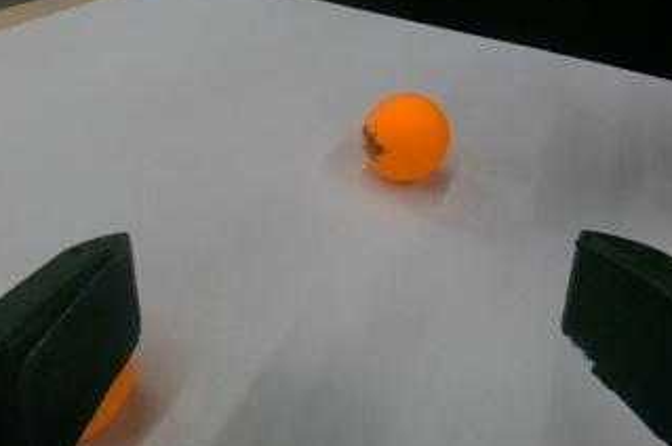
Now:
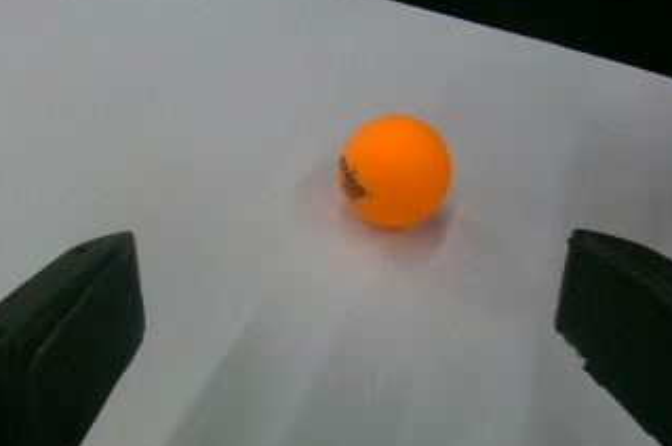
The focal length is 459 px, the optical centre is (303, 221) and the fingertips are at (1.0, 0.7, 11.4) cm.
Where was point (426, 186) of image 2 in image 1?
[431, 145]
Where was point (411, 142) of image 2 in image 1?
[419, 111]
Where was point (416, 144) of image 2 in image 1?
[422, 113]
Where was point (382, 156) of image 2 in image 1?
[396, 122]
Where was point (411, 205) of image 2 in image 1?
[420, 161]
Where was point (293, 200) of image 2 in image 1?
[325, 166]
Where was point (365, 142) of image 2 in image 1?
[383, 111]
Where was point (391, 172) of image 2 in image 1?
[403, 133]
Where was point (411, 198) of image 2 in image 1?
[420, 155]
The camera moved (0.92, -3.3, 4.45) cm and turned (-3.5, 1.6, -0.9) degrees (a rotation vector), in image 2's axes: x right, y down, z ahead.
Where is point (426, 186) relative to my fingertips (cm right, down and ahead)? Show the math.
In image 1: (431, 145)
Lens distortion: small
With the camera's turn undone = (431, 145) rotated by (3.5, -1.6, 0.9) degrees = (420, 118)
Shift in y = 118 - 186 = -68 px
Pixels from centre = 118 - 221 = -103 px
Depth = (focal length · move down - pixels from centre · move ahead) / shift = (459 · (-3.3) - (-103) · 4.45) / (-68) = (-1514.7 - (-458.35)) / (-68) = -1056.35 / (-68) = 15.5 cm
Right of the camera = (x - centre x) · depth / focal length = (426 - 303) · 15.5 / 459 = 4.2 cm
Down from the camera = (y - centre y) · depth / focal length = (186 - 221) · 15.5 / 459 = -1.2 cm
From the fingertips = (right, down, depth) - fingertips = (4.2, -1.2, 15.5) - (1.0, 0.7, 11.4) = (3.2, -1.9, 4.1) cm
Between the fingers? no
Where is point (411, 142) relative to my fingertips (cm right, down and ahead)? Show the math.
In image 1: (419, 111)
Lens distortion: small
With the camera's turn undone = (419, 111) rotated by (3.5, -1.6, 0.9) degrees = (409, 83)
Shift in y = 83 - 142 = -59 px
Pixels from centre = 83 - 221 = -138 px
Depth = (focal length · move down - pixels from centre · move ahead) / shift = (459 · (-3.3) - (-138) · 4.45) / (-59) = (-1514.7 - (-614.1)) / (-59) = -900.6 / (-59) = 15.3 cm
Right of the camera = (x - centre x) · depth / focal length = (411 - 303) · 15.3 / 459 = 3.6 cm
Down from the camera = (y - centre y) · depth / focal length = (142 - 221) · 15.3 / 459 = -2.6 cm
From the fingertips = (right, down, depth) - fingertips = (3.6, -2.6, 15.3) - (1.0, 0.7, 11.4) = (2.6, -3.3, 3.9) cm
Between the fingers? no
